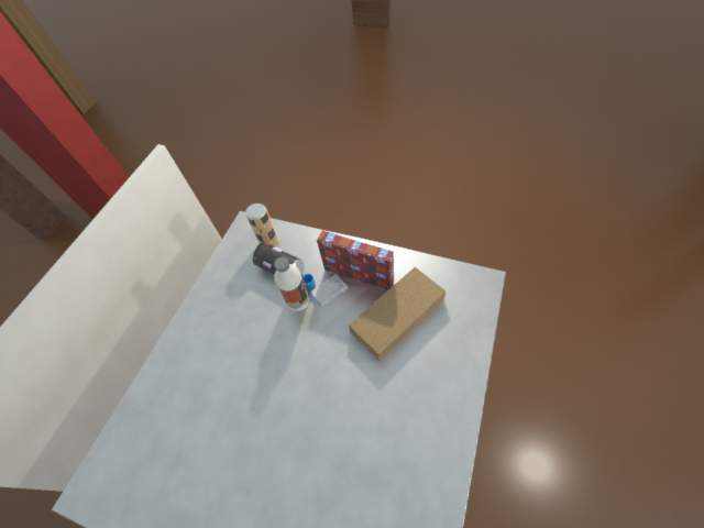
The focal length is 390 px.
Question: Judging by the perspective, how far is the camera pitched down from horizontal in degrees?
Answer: 57°

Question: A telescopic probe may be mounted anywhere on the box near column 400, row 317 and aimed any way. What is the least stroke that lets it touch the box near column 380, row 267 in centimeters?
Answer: 1.1cm

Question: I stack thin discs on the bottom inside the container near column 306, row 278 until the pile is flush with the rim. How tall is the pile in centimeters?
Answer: 2.7cm

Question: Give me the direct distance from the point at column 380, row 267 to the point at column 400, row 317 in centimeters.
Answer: 12.0cm

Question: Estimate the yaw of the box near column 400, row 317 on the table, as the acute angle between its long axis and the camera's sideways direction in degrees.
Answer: 42°

